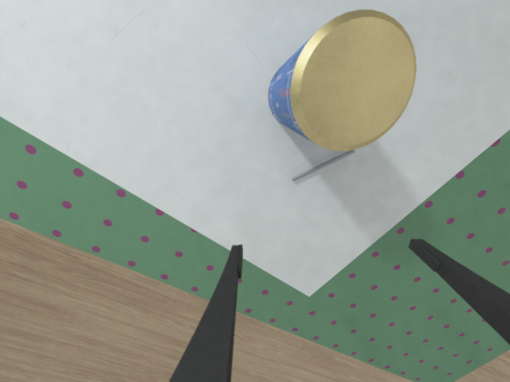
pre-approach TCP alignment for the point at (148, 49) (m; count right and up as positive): (-0.146, +0.132)
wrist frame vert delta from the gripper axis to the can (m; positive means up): +0.096
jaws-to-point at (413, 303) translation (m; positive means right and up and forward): (+0.229, -0.235, +0.134)
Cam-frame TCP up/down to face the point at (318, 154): up
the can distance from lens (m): 0.103
